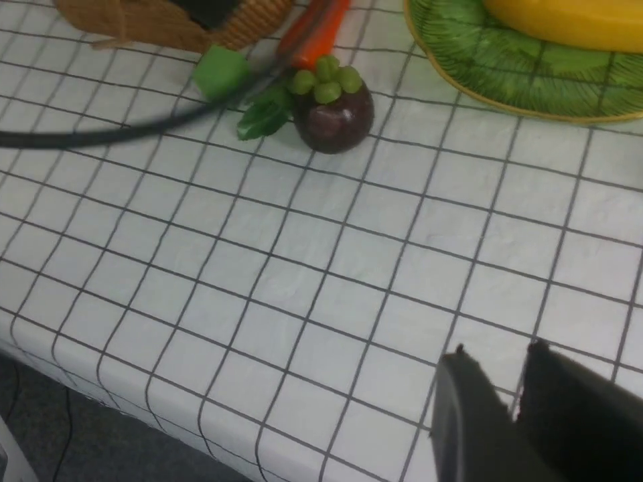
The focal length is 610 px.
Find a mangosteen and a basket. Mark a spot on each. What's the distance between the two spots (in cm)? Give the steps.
Mangosteen: pixel (333, 102), depth ~ 44.5 cm
Basket: pixel (139, 21), depth ~ 57.3 cm
Gap in the image plane ~ 19.9 cm
Depth gap = 57.3 - 44.5 = 12.8 cm
Straight-line distance = sqrt(gap in the image plane**2 + depth gap**2) = sqrt(19.9**2 + 12.8**2) = 23.7 cm
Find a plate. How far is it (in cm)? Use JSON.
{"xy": [541, 79], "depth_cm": 45.8}
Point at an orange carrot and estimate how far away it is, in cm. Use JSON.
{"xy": [324, 39], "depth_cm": 51.2}
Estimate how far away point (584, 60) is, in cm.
45.2
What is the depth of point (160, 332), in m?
0.47
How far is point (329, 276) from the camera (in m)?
0.45
